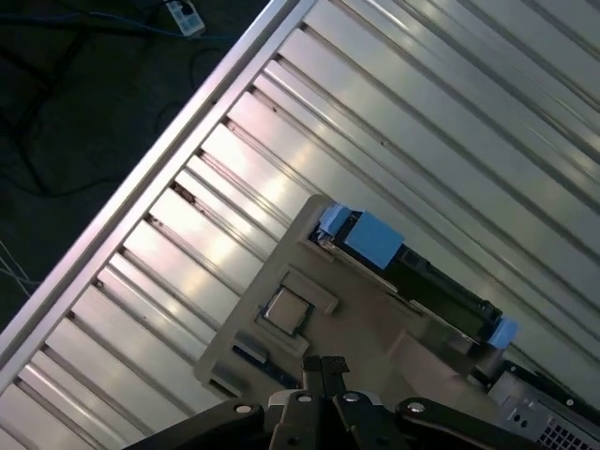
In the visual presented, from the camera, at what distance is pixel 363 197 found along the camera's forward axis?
357 mm

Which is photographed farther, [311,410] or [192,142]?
[192,142]

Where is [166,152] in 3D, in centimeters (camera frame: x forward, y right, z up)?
(35.9, -12.8, 7.6)

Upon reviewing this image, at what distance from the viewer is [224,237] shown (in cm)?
35.6

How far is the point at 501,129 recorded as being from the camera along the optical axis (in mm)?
359

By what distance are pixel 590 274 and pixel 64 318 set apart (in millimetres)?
510

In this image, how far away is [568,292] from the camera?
0.356m

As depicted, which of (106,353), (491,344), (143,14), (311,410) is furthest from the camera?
(143,14)

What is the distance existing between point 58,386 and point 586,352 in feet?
1.672

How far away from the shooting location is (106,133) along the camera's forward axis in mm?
1199

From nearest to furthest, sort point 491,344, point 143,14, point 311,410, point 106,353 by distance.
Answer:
point 311,410 → point 491,344 → point 106,353 → point 143,14

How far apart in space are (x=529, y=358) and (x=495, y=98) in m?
0.254

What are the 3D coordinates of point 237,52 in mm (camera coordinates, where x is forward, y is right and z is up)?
(360, -59, 174)

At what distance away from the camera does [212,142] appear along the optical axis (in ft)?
1.176

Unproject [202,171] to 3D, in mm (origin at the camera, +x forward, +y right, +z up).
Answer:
(359, -93, 57)

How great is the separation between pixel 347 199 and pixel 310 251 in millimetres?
62

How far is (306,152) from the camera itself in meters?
0.359

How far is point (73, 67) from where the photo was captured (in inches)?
47.25

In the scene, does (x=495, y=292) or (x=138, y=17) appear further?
(x=138, y=17)

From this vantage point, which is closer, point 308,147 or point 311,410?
point 311,410

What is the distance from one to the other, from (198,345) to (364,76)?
306mm

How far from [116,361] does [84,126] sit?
3.598 ft

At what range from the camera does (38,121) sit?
119.7 centimetres
